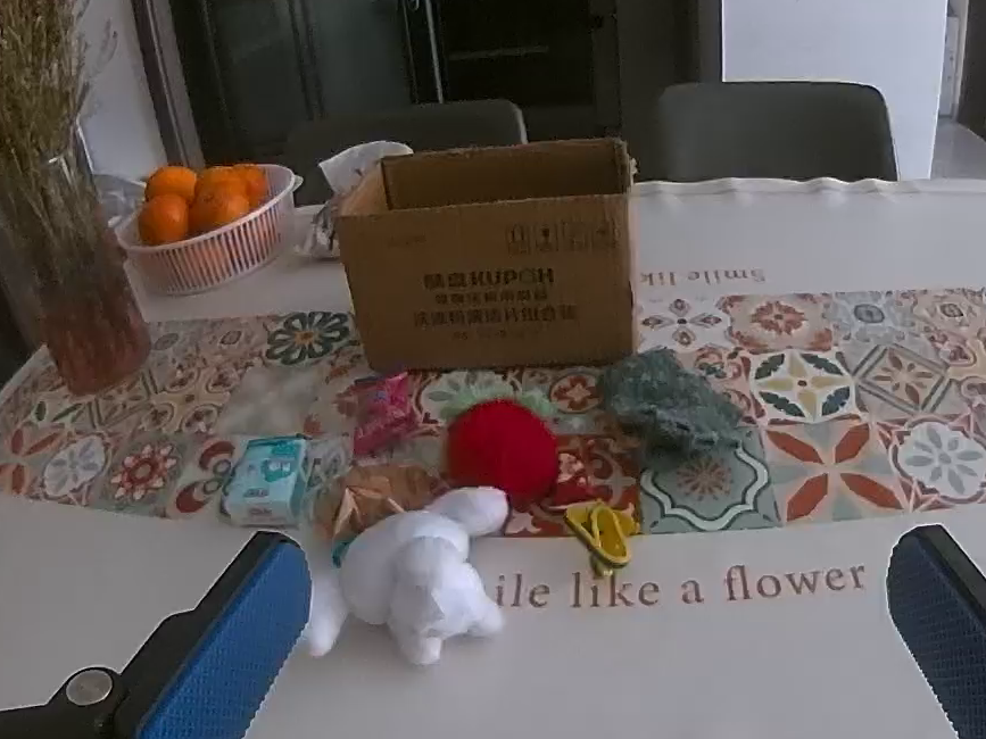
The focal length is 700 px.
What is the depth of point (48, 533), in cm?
43.9
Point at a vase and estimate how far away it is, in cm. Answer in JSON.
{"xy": [89, 321], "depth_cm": 58.1}
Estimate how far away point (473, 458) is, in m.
0.449
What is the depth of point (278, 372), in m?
0.620
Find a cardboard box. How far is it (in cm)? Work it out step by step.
Position in the image: (474, 259)
Edge pixels: (342, 261), (631, 250)
Span in the image = √((631 − 342)² + (261 − 250)²) = 289 px
Actual span ≈ 23.2 cm
Depth = focal length × actual span ÷ span in the image = 700 × 23.2 ÷ 289 = 56.2 cm
